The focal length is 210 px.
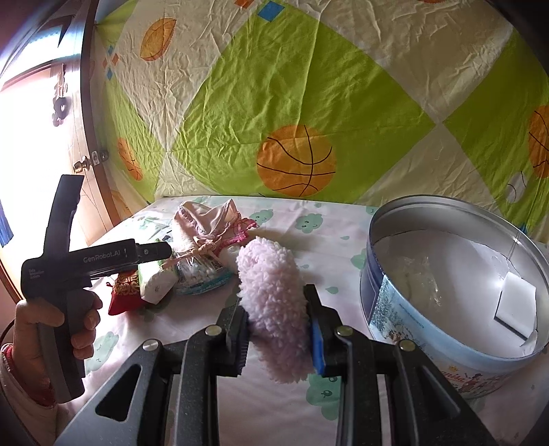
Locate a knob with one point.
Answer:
(81,166)

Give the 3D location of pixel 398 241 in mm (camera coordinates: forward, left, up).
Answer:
(261, -170, -8)

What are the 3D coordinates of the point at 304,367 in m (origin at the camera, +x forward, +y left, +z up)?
(0.085, -0.013, -0.062)

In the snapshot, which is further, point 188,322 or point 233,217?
point 233,217

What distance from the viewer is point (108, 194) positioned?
2.023 feet

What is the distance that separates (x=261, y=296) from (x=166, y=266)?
152 millimetres

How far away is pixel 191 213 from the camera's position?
0.898ft

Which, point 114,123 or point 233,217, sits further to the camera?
point 114,123

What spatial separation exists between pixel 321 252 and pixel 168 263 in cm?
19.1

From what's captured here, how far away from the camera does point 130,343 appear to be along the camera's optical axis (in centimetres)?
16.7

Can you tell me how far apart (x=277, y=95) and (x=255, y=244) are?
0.29 m

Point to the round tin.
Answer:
(446, 347)

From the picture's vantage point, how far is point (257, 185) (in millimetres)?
423

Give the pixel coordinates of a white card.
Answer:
(515, 305)

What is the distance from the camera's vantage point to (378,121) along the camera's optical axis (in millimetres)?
261

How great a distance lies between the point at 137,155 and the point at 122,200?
1.030 feet

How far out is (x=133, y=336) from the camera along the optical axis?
17.6 centimetres

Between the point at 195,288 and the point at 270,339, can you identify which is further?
the point at 195,288

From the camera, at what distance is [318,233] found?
31.8 cm

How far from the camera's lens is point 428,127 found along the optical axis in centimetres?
23.4
